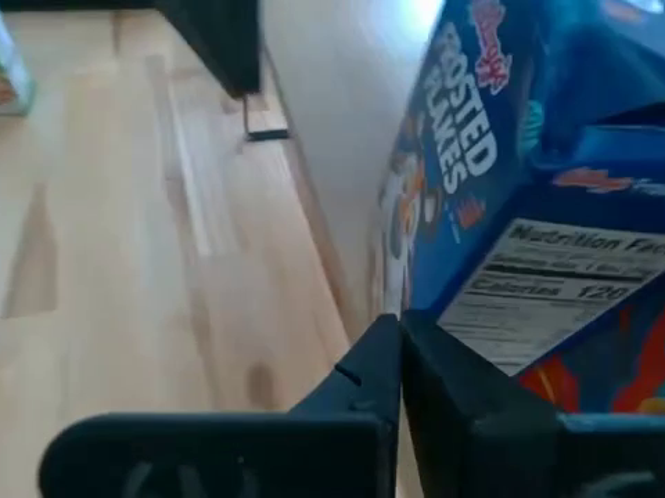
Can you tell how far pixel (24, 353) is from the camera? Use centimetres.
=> 29.1 centimetres
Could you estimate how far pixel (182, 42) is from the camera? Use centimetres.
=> 48.7 centimetres
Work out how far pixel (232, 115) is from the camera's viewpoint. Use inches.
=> 17.0 inches
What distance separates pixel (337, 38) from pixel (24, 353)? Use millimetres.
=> 273 millimetres
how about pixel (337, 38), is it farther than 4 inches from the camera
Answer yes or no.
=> Yes
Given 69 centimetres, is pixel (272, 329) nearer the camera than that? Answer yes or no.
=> Yes
